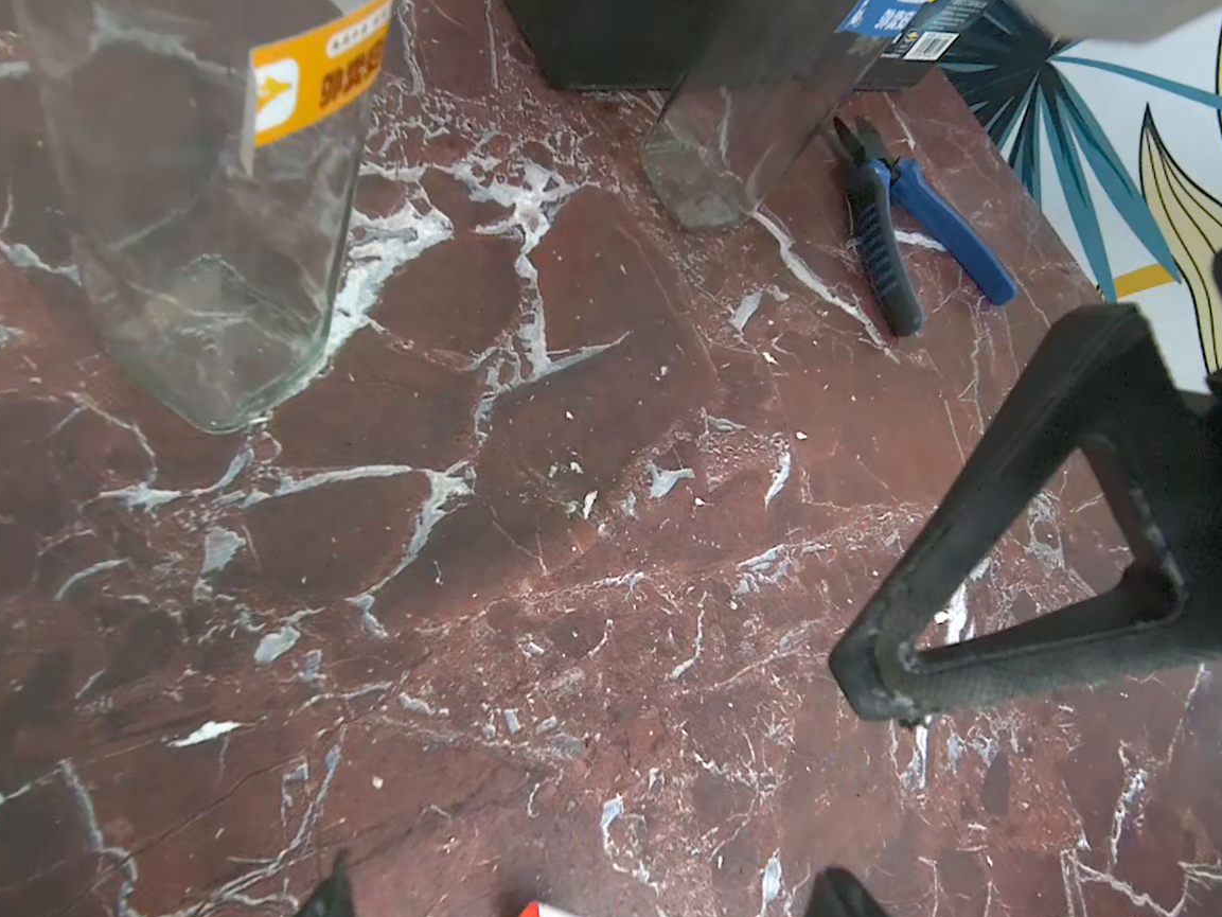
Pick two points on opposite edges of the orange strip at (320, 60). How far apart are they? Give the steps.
Physical size: about 1.5 cm
Edges: (308, 32), (343, 108)
Size in the image = sqrt((343 - 308)^2 + (108 - 32)^2) = 84 px
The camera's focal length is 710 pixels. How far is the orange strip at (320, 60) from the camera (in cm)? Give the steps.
Distance = focal length * physical size / size in the image = 710 * 1.5 / 84 = 12.7 cm
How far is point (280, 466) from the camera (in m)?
0.23
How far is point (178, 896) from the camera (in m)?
0.18
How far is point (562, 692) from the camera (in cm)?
24.1
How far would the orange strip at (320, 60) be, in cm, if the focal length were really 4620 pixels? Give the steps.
Distance = focal length * physical size / size in the image = 4620 * 1.5 / 84 = 82.5 cm
